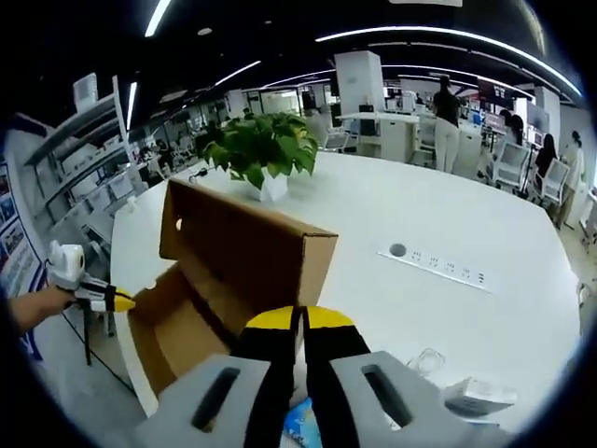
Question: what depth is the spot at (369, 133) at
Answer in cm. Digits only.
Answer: 415.9

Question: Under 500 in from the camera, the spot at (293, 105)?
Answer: yes

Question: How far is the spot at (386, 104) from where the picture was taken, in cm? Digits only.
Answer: 437.8

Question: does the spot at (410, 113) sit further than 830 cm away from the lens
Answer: no

